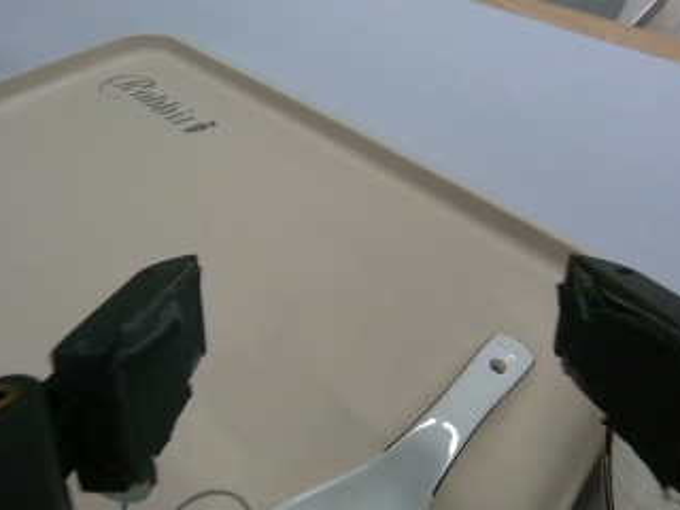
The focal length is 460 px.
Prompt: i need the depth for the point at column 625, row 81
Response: 32.0 centimeters

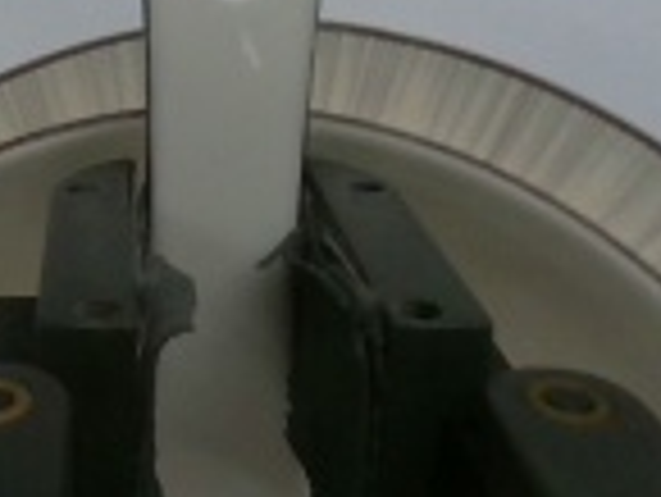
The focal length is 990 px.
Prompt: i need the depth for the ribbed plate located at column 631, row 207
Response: 16.3 centimeters

